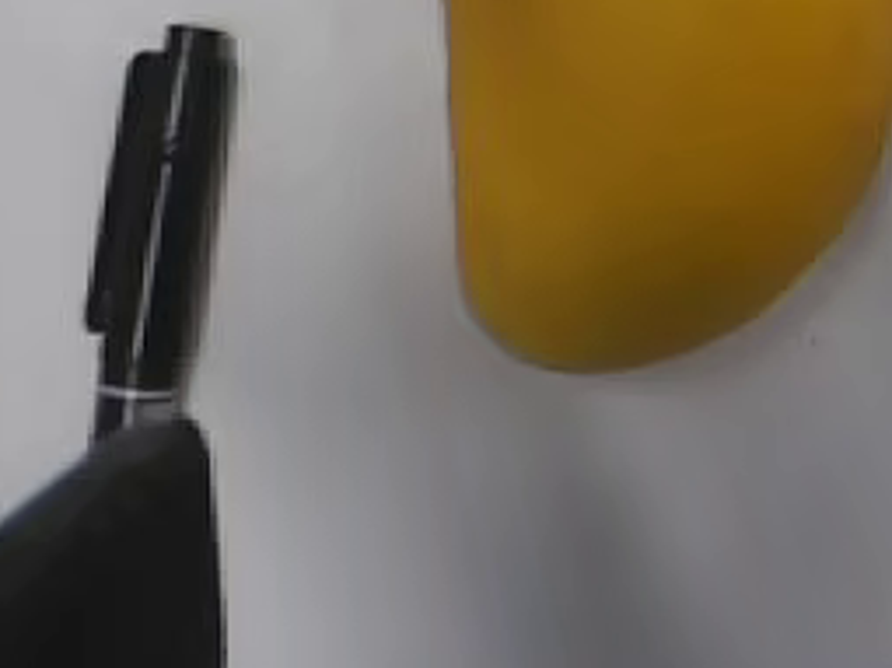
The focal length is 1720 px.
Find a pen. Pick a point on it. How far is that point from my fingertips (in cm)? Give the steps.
Where the fingertips would meet: at (708, 541), depth ≈ 12.0 cm
Pen: at (166, 166), depth ≈ 23.3 cm
Forward = object depth - fingertip depth = 23.3 - 12.0 = 11.3 cm
Right of the fingertips ≈ -7.1 cm
Down from the fingertips ≈ -2.1 cm
Straight-line distance = √(forward² + right² + down²) = √(11.3² + (-7.1)² + (-2.1)²) = 13.5 cm
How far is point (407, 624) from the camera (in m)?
0.24
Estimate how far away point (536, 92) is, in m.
0.20
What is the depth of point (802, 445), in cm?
24.6
